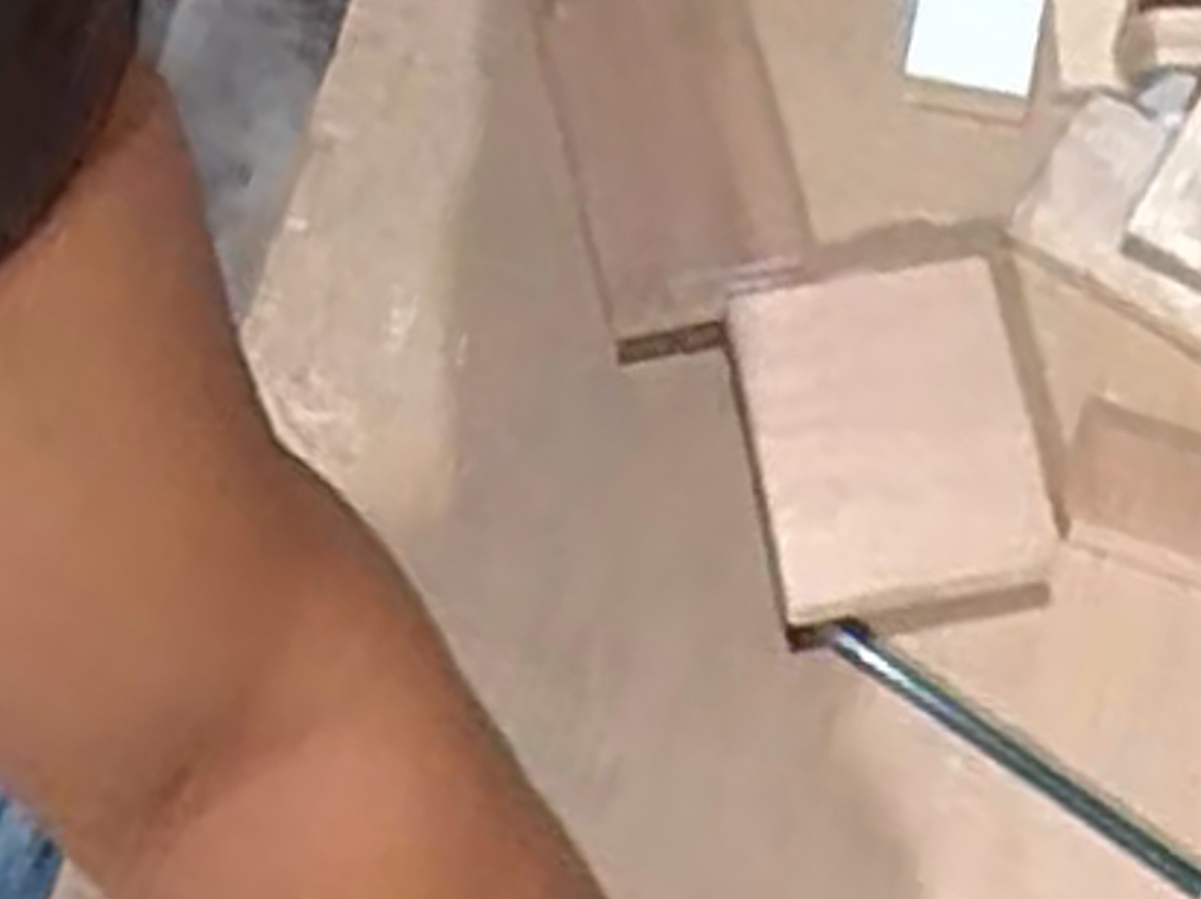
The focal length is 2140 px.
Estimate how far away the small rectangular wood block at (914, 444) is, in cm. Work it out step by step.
Edges: (858, 267), (931, 620)
Physical span ≈ 10.5 cm
Span in the image = sqrt((931 - 858)^2 + (620 - 267)^2) = 360 px
Depth = focal length * physical span / span in the image = 2140 * 10.5 / 360 = 62.4 cm
